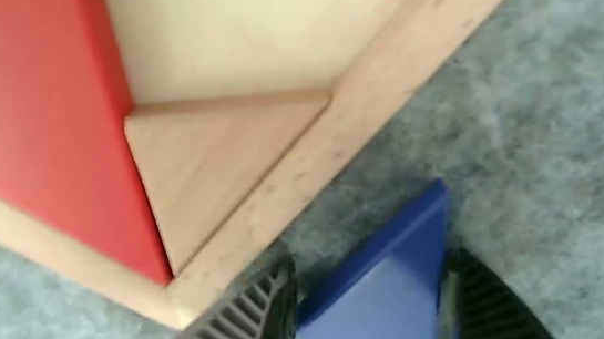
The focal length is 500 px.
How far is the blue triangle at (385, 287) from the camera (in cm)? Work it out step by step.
True size ~ 2.6 cm
Opposite edges: (323, 282), (439, 292)
Size in pixels = sqrt((439 - 323)**2 + (292 - 282)**2) = 116 px
Depth = focal length * true size / size in pixels = 500 * 2.6 / 116 = 11.2 cm
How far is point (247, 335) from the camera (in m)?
0.10
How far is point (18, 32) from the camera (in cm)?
7.4
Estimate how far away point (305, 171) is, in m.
0.09
